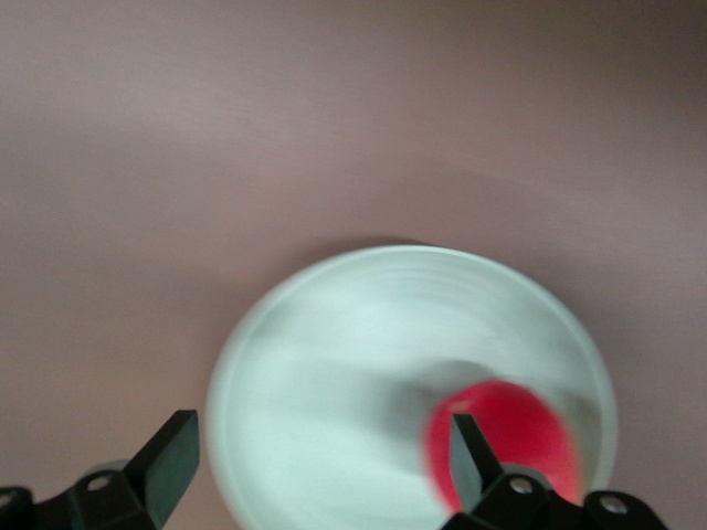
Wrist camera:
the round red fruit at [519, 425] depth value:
0.201 m
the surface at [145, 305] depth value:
0.264 m
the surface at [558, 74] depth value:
0.228 m
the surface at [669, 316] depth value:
0.246 m
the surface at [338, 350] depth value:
0.258 m
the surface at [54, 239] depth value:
0.261 m
